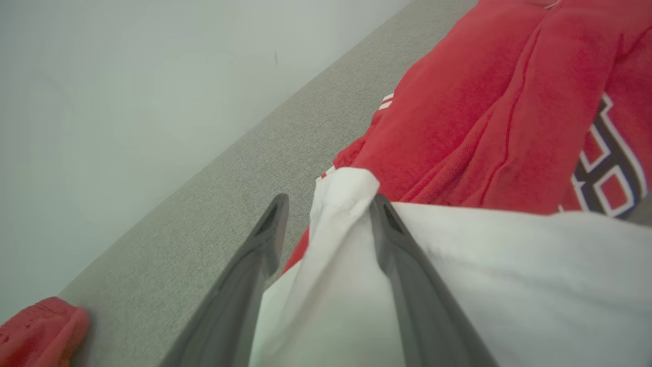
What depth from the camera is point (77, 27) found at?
28.5cm

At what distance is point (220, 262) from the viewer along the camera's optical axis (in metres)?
0.173

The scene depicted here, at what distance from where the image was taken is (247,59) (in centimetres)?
40.1

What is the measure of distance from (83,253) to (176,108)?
0.919 feet

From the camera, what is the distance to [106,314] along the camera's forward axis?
192 mm

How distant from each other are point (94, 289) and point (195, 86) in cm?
28.9

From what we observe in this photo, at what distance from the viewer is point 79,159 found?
33.7 centimetres

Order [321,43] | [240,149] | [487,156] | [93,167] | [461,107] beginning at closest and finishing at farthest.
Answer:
[487,156] < [461,107] < [240,149] < [93,167] < [321,43]

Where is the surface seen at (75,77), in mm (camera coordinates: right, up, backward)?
(-315, 126, -302)

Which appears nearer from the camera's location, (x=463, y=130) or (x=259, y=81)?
(x=463, y=130)

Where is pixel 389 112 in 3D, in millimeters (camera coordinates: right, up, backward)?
(38, 37, -143)

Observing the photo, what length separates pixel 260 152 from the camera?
0.835ft

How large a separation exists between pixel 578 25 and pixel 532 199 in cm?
10.3

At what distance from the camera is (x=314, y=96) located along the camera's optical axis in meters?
0.295

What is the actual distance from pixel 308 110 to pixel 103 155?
0.314 m

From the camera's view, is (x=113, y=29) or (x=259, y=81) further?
(x=259, y=81)

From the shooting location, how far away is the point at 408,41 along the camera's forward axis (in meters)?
0.286
